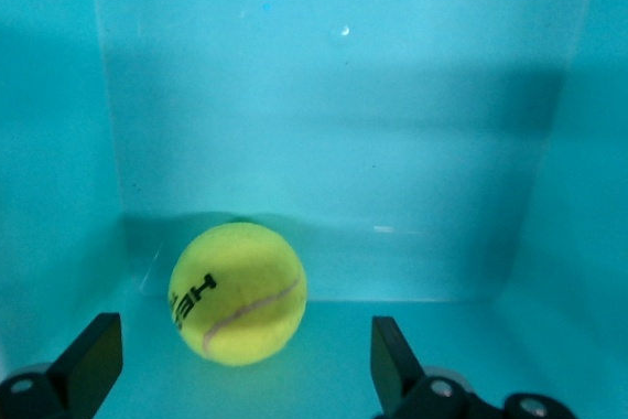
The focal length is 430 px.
> I'd like to know the width of the tennis ball.
A. 9.9 cm B. 15.1 cm C. 6.4 cm D. 23.0 cm
C
